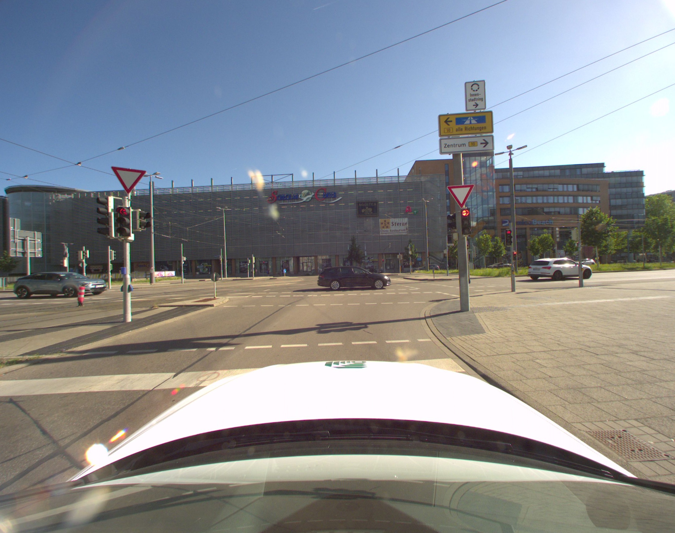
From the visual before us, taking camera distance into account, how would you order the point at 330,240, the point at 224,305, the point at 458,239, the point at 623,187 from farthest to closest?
the point at 623,187 > the point at 330,240 > the point at 458,239 > the point at 224,305

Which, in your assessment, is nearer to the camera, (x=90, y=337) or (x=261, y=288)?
(x=90, y=337)

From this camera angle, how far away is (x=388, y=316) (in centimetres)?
763

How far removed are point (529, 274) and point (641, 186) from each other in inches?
3645

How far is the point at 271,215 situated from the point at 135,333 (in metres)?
63.7

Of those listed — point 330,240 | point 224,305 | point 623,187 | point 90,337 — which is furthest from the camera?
point 623,187

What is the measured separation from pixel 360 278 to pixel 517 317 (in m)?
9.59

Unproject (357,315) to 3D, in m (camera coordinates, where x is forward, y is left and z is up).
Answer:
(7.87, -0.49, -1.55)

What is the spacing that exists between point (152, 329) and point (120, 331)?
0.62 meters

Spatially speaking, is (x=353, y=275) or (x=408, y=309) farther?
(x=353, y=275)

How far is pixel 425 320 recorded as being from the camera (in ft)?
23.2

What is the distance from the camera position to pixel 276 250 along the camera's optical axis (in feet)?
209

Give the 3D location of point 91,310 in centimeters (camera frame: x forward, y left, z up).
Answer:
(938, 930, -168)

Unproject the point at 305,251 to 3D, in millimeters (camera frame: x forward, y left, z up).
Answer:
(63216, 9120, 3332)

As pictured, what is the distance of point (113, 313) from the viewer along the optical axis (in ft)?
27.6

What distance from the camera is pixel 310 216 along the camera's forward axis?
63.3 metres

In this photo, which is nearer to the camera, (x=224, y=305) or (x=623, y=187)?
(x=224, y=305)

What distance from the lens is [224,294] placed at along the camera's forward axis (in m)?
13.9

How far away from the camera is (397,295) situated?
12594 millimetres

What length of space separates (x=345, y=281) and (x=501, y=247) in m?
52.6

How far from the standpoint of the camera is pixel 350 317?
25.4 ft

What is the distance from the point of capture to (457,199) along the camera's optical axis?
801cm

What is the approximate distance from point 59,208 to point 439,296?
100 metres
